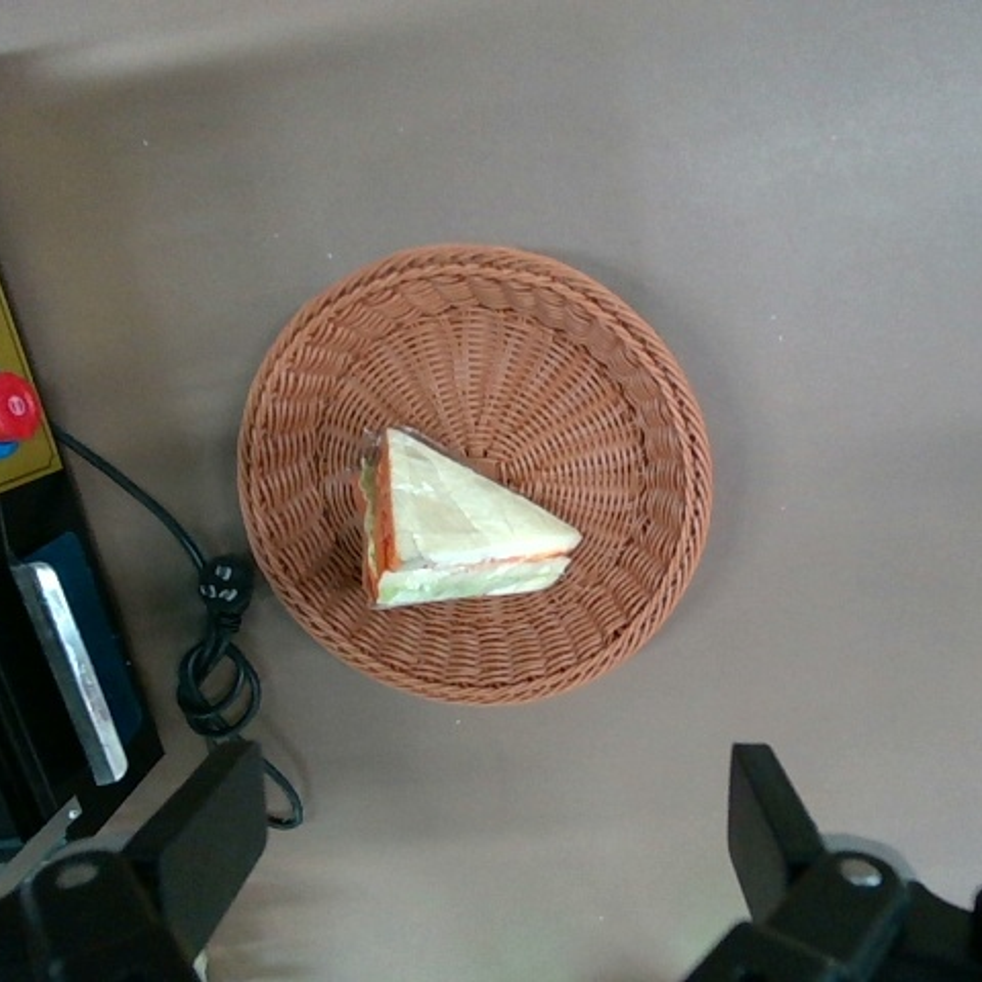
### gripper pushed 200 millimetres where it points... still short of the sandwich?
yes

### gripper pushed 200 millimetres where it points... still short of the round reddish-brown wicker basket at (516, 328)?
yes

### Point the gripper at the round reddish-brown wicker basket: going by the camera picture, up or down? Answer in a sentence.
To aim directly at the round reddish-brown wicker basket, the end effector must shift, in its own camera frame, up.

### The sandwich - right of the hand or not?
no

